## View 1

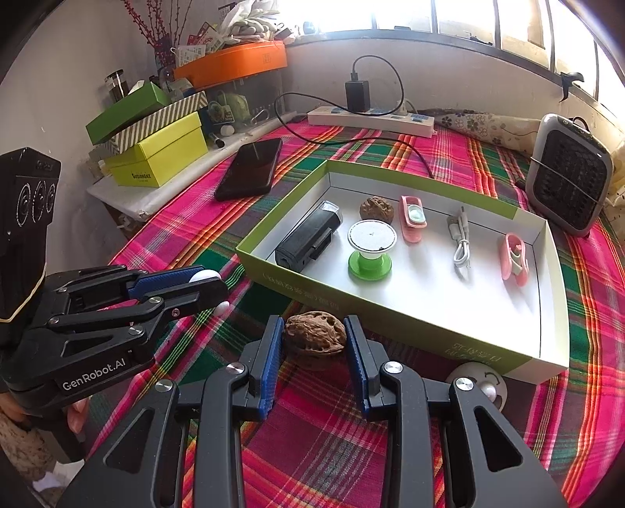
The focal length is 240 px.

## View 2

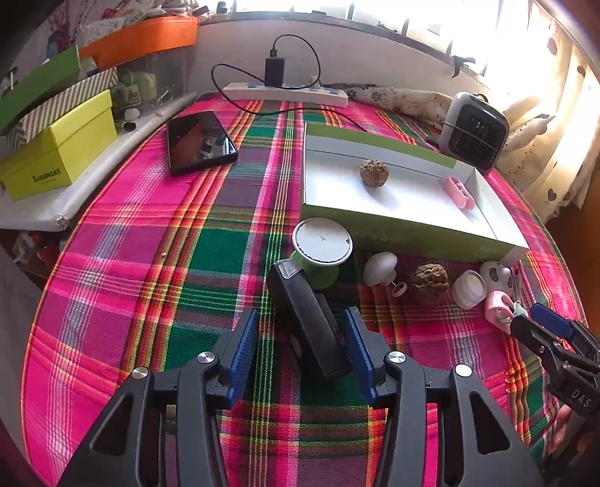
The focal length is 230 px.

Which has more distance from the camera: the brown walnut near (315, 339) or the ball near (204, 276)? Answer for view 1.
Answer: The ball
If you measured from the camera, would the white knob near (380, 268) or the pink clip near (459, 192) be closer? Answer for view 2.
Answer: The white knob
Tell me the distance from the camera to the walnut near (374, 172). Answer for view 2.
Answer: Approximately 8in
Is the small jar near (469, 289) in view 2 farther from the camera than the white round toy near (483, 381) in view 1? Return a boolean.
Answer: True
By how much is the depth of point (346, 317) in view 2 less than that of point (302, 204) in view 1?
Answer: 5in
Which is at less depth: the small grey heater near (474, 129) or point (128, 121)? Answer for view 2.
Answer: The small grey heater near (474, 129)
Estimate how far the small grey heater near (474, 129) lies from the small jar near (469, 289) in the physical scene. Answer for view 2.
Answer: Approximately 12in
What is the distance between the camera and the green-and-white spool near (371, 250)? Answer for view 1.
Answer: Approximately 6in
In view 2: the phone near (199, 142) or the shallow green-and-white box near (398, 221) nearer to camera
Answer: The shallow green-and-white box
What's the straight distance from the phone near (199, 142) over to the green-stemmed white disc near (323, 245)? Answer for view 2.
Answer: Approximately 8in
